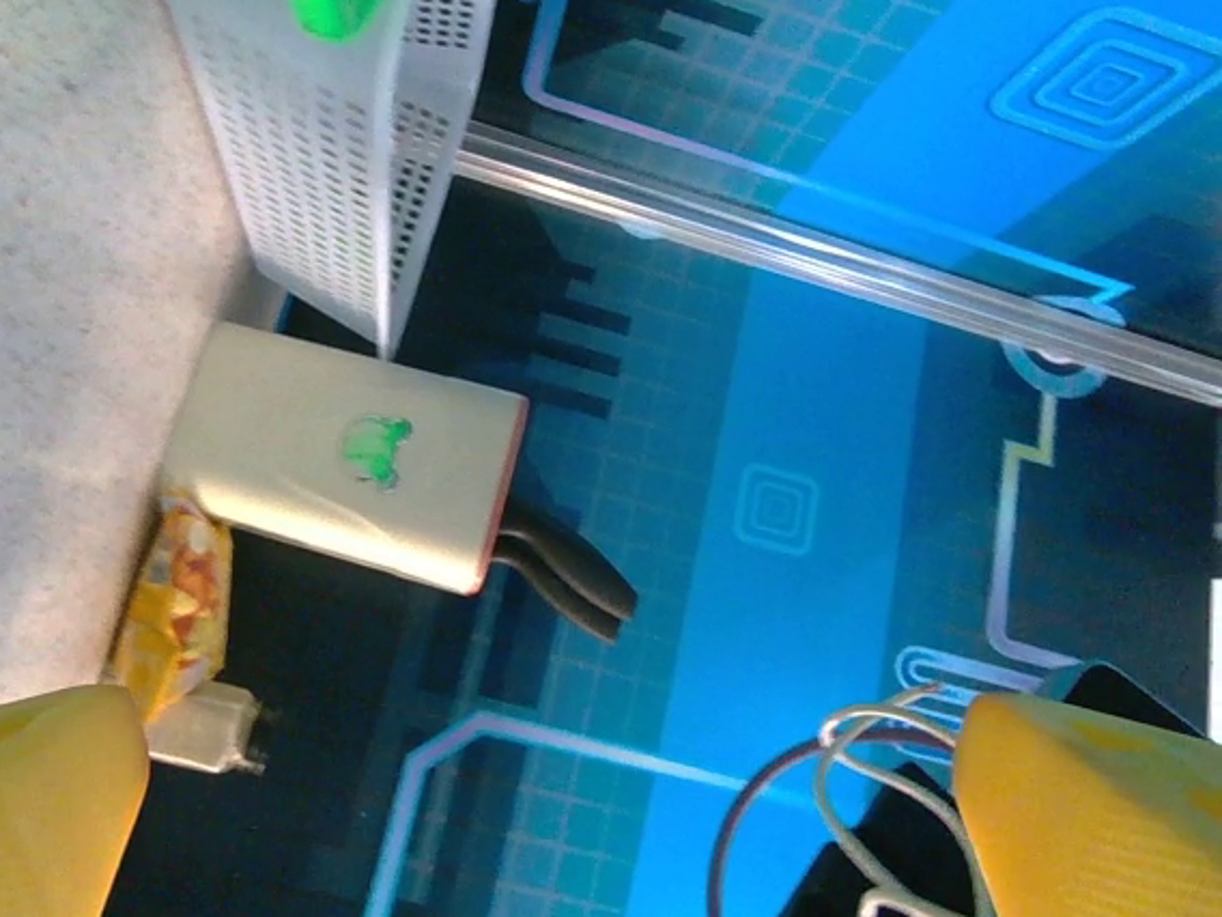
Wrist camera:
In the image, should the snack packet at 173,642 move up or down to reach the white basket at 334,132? up
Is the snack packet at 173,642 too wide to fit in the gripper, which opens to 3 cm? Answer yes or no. yes
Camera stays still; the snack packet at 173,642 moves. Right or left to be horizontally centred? right
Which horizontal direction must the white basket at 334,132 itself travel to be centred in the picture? right
